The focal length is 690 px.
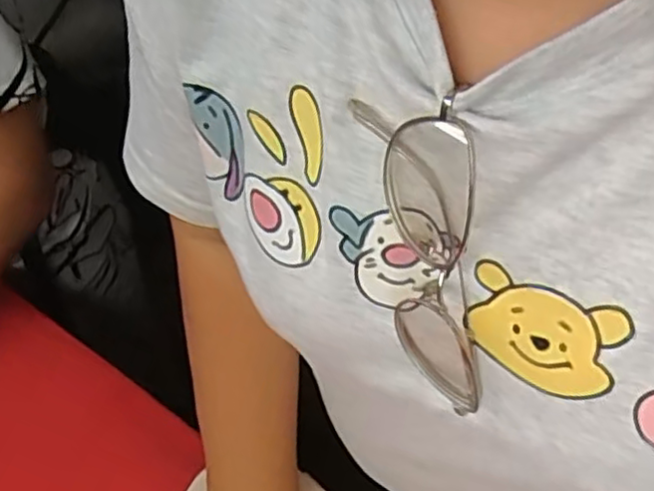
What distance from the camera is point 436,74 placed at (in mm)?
213

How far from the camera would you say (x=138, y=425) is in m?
0.644

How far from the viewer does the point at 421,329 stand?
27.9 cm

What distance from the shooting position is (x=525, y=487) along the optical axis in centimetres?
30.2

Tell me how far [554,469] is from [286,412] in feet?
0.829

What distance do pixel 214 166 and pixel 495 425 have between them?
170 mm

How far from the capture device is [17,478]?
591 mm

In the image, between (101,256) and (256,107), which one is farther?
(101,256)

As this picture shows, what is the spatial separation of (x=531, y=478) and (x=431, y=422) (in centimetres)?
5.2

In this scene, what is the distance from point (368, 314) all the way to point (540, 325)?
0.239ft

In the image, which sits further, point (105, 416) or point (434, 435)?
point (105, 416)

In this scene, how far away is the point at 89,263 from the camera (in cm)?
93.4

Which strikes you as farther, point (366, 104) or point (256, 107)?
point (256, 107)

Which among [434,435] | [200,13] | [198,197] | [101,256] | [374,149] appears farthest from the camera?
[101,256]

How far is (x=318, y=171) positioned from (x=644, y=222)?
123mm

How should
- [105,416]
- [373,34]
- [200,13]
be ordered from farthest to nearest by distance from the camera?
1. [105,416]
2. [200,13]
3. [373,34]

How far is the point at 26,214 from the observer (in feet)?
2.280

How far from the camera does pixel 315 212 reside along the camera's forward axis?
0.284m

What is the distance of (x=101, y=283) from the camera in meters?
0.969

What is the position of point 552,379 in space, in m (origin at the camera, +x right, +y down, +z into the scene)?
(0.083, 0.049, 0.251)

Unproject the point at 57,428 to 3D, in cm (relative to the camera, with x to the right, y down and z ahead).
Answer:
(-24.0, 16.3, 62.1)

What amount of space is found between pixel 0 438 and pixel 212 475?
254mm

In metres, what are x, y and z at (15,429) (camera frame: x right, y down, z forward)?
(-0.278, 0.164, 0.626)
